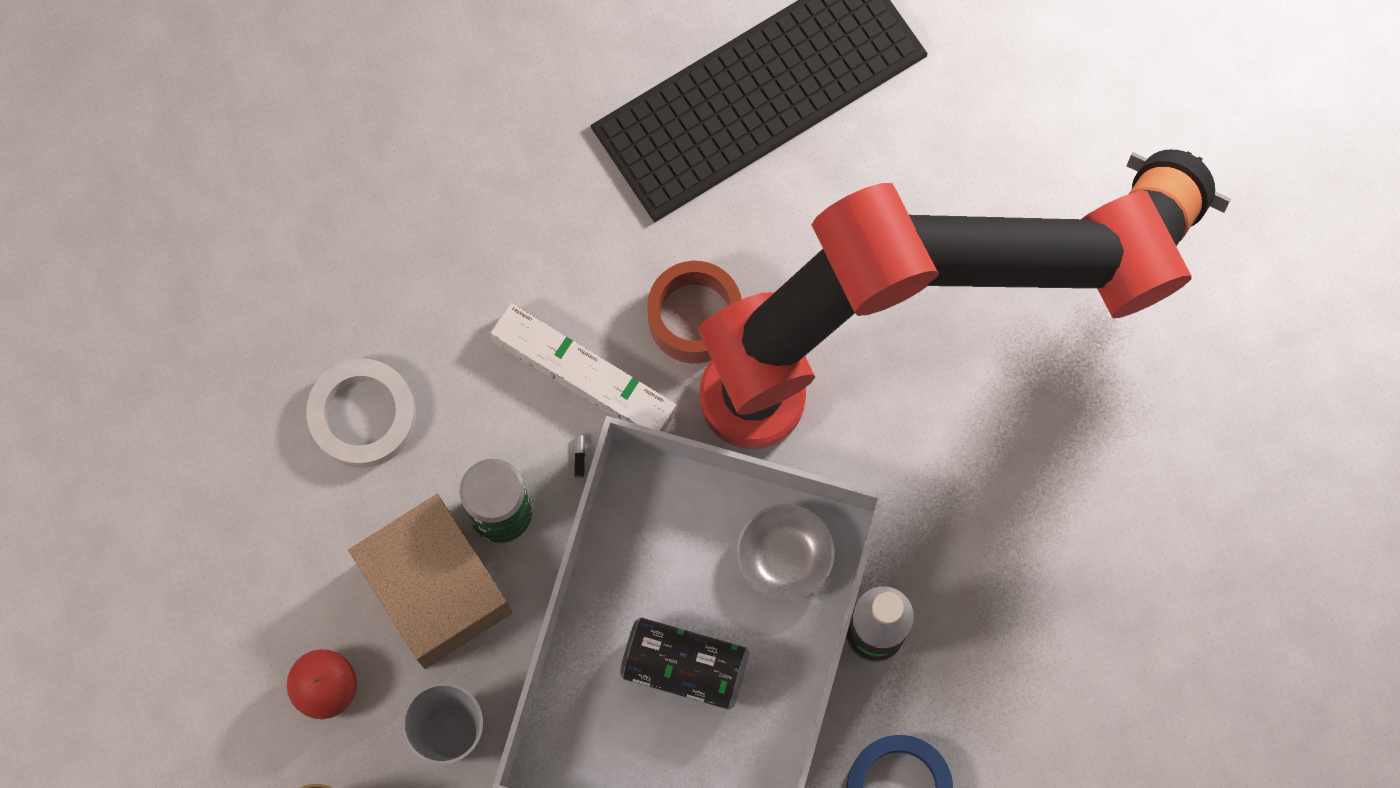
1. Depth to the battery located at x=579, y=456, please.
2.60 m
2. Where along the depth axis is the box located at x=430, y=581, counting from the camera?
2.50 m
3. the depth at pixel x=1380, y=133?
2.70 m
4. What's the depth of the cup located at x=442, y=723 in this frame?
2.54 m
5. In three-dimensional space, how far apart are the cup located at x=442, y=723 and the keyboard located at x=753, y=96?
0.76 m
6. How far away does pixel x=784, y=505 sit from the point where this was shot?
2.57 m
